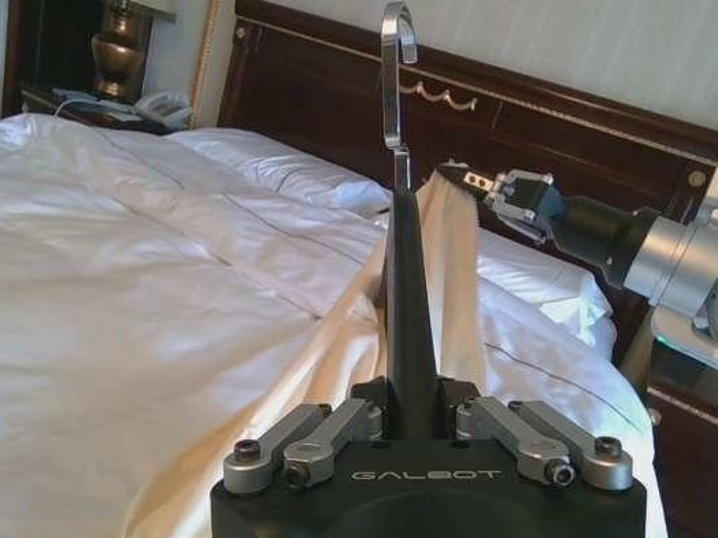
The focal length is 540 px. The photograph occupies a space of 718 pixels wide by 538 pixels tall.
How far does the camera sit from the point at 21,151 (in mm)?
1509

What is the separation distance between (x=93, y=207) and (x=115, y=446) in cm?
75.9

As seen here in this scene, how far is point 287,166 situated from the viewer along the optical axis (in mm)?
1946

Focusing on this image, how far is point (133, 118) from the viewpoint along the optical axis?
227.6 centimetres

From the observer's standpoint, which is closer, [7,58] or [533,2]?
[533,2]

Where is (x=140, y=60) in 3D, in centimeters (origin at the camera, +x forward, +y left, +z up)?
(252.9, 101.0, 96.5)

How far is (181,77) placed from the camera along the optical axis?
260.2cm

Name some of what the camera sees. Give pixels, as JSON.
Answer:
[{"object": "black hanger", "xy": [406, 304]}, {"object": "silver hook", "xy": [392, 49]}]

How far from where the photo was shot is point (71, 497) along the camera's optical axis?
0.53m

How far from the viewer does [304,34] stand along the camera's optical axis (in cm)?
217.6

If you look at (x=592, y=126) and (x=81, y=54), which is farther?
(x=81, y=54)

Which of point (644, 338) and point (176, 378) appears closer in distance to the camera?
point (176, 378)

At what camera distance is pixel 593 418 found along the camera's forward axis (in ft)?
2.85

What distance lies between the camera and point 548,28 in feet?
5.85

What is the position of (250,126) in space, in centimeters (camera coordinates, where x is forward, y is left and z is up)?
(239.1, 47.7, 62.6)

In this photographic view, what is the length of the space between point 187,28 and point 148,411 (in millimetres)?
2344

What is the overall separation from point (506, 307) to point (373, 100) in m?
1.21

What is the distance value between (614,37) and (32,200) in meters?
1.71
